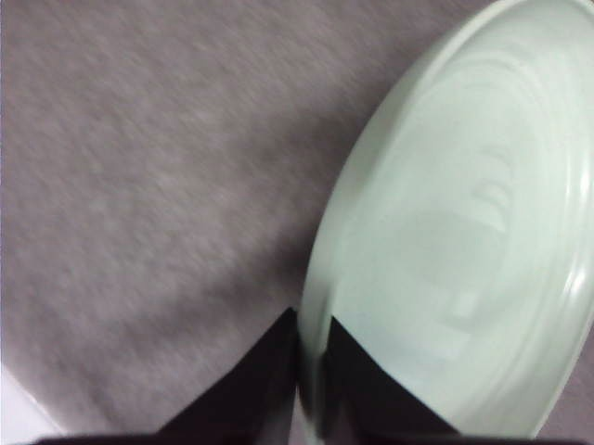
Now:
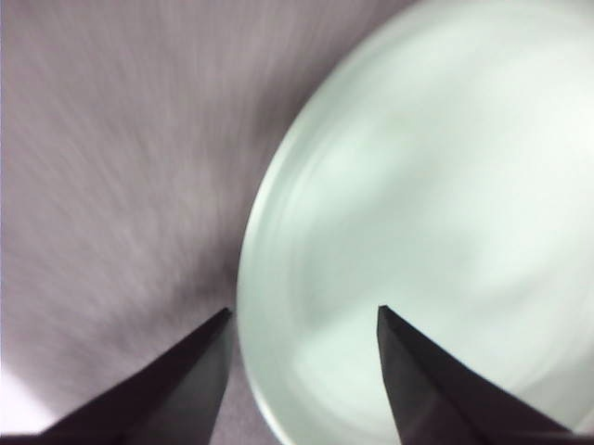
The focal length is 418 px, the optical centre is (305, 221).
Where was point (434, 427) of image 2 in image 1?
on the gripper
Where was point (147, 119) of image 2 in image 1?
[120, 88]
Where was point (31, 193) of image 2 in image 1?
[4, 153]
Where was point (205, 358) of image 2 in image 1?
on the gripper
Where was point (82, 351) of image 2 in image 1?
[46, 313]
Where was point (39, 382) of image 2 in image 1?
[3, 342]
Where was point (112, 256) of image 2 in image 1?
[81, 220]
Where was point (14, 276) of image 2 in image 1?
out of view
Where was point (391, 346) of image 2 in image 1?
on the gripper
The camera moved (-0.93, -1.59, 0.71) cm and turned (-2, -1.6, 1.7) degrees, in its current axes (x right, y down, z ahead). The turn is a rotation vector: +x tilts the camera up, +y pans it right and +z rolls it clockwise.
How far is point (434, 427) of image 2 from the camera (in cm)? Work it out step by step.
Same point in image 1: it moves with the camera, so can't triangulate
Estimated depth ≈ 8.5 cm
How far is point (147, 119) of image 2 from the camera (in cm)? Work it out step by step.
Same point in image 1: (120, 88)
Lens distortion: small
Corrected for the turn = (120, 88) rotated by (2, 1.6, -1.7) degrees = (128, 79)
Disparity in y = 79 − 119 = -40 px
Pixels from centre = 79 − 221 = -142 px
Depth = (focal length × move down − pixels from centre × move ahead) ÷ disparity = (418 × (-1.59) − (-142) × 0.71) ÷ (-40) = (-664.62 − (-100.82)) ÷ (-40) = -563.8 ÷ (-40) = 14.1 cm
